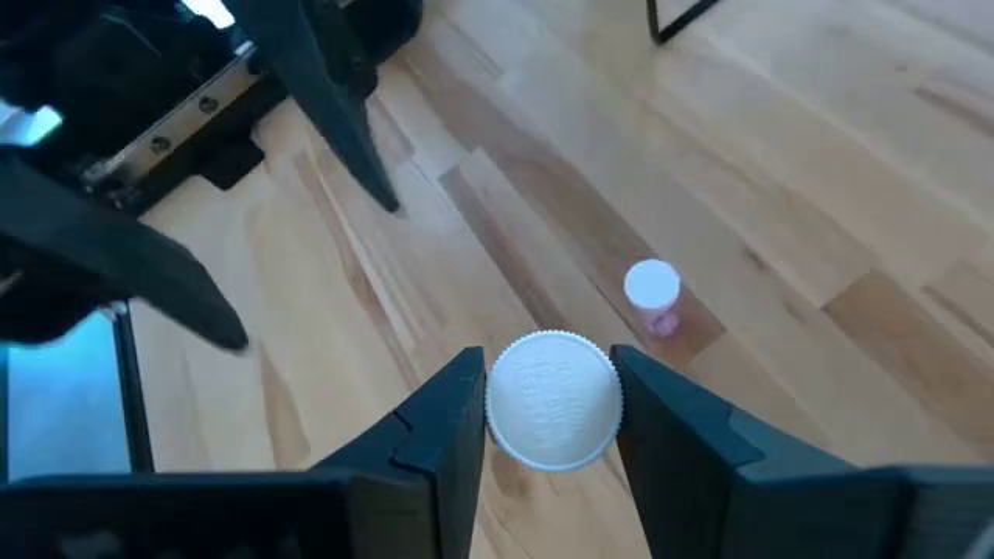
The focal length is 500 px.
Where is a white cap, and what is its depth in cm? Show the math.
Pixel: (553, 385)
Endpoints: (554, 331), (554, 471)
Apparent size = 471 − 331 = 140 px
True size ≈ 2.6 cm
Distance = focal length × true size ÷ apparent size = 500 × 2.6 ÷ 140 = 9.3 cm
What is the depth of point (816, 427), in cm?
25.6
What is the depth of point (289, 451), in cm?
35.7
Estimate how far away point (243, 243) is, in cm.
45.9
